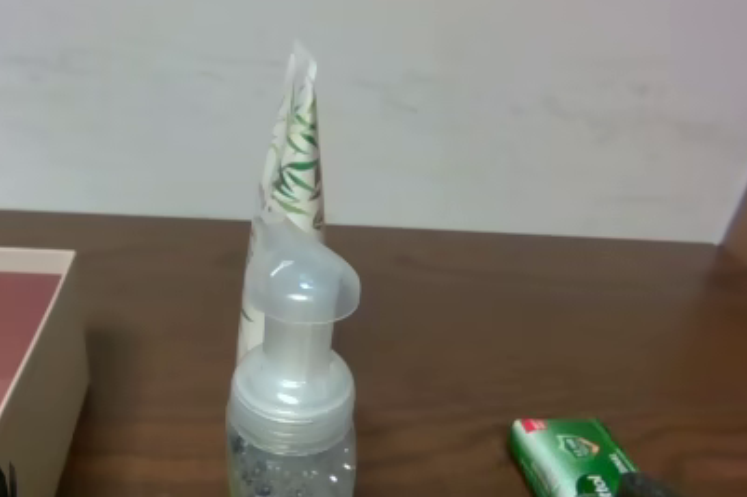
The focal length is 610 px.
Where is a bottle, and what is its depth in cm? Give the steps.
Position in the image: (289, 410)
Edge pixels: (227, 425), (352, 428)
Apparent size = √((352 - 227)² + (428 - 425)²) = 125 px
Actual size ≈ 4.1 cm
Distance = focal length × actual size / apparent size = 610 × 4.1 / 125 = 20.0 cm
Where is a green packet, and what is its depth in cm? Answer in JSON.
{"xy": [570, 458], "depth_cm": 31.7}
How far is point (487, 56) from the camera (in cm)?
54.5
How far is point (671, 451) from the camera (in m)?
0.373
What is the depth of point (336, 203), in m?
0.611
